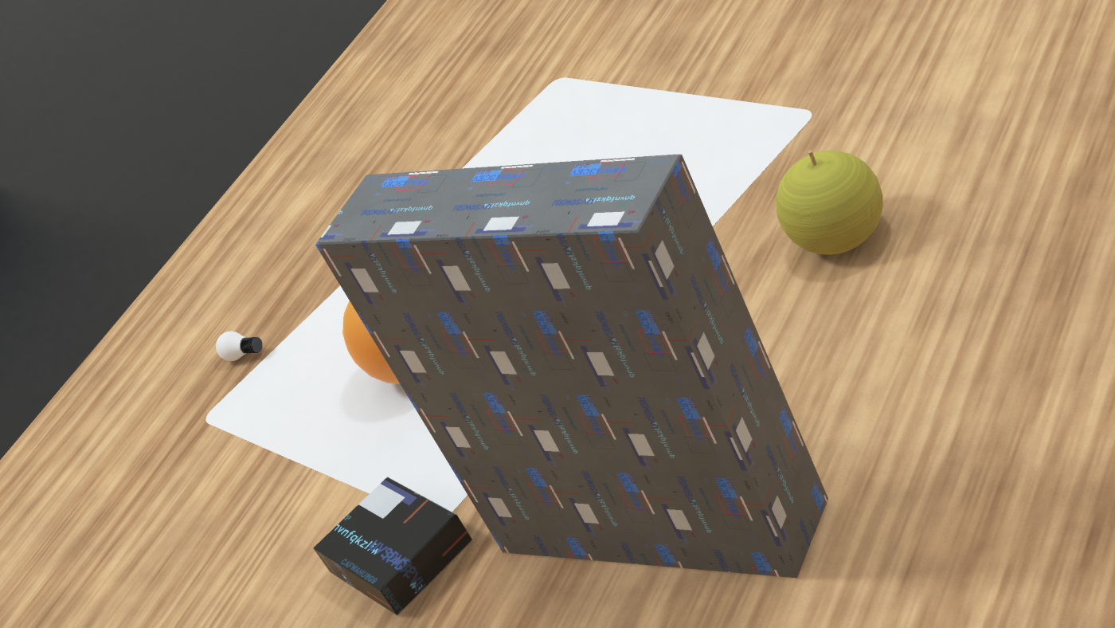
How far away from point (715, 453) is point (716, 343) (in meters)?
0.062

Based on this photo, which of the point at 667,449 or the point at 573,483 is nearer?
the point at 667,449

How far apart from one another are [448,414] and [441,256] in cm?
12.2

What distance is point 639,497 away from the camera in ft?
2.874

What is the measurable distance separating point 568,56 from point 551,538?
1.869 ft

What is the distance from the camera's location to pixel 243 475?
1.129m

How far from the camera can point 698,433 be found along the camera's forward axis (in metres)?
0.817

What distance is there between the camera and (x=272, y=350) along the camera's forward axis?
4.042 ft

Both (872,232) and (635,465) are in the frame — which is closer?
(635,465)

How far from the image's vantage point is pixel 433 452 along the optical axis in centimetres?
106.7

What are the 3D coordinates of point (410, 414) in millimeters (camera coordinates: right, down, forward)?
(-97, 67, 1106)

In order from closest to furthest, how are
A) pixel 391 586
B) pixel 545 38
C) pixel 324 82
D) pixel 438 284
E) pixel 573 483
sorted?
1. pixel 438 284
2. pixel 573 483
3. pixel 391 586
4. pixel 545 38
5. pixel 324 82

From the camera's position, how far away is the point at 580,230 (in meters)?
0.752

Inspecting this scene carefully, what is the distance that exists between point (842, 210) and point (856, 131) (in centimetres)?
15.1

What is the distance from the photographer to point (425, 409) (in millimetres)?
899

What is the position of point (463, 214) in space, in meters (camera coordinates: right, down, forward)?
(-0.045, -0.047, 0.801)

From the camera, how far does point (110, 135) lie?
3641 mm
